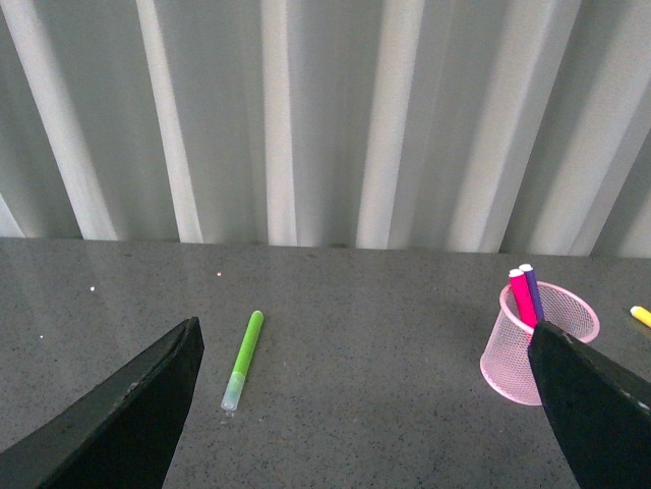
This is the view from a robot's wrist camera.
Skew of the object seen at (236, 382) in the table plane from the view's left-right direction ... 84 degrees
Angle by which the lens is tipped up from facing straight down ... 59 degrees
